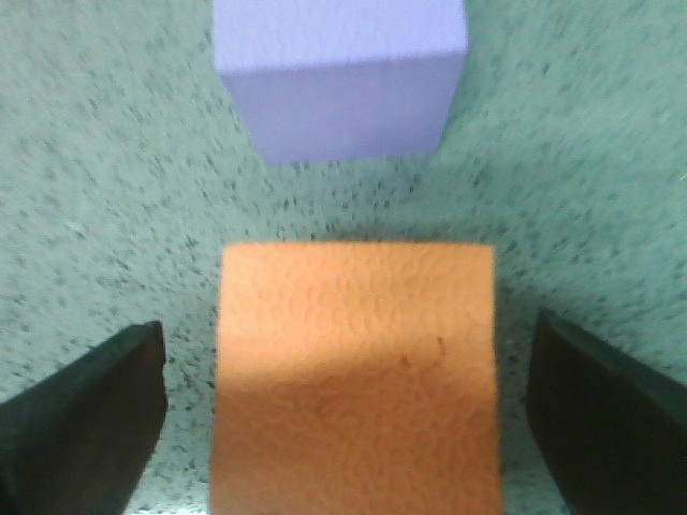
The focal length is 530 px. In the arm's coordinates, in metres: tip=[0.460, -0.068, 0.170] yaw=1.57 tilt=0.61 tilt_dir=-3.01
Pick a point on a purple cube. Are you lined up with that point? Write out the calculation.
Purple cube: pixel (330, 79)
Spot straight below the gripper: (342, 386)
Gap right in the image ~ -0.004 m
Gap up in the image ~ 0.072 m
Image right, in the arm's axes = (cos(yaw), sin(yaw)) = (cos(1.57), sin(1.57)) = (0.001, 1.000)
Image up, in the arm's axes = (-sin(yaw), cos(yaw)) = (-1.000, 0.001)
Move = gap right * image right + gap up * image up = -0.004 * (0.001, 1.000) + 0.072 * (-1.000, 0.001) = (-0.072, -0.004) m
New position = tip + move = (0.460, -0.068) + (-0.072, -0.004) = (0.388, -0.072) m
Length of the move = sqrt((-0.072)**2 + (-0.004)**2) = 0.072 m
Lined up (within 0.02 m)? 0.072 >= 0.02, so no
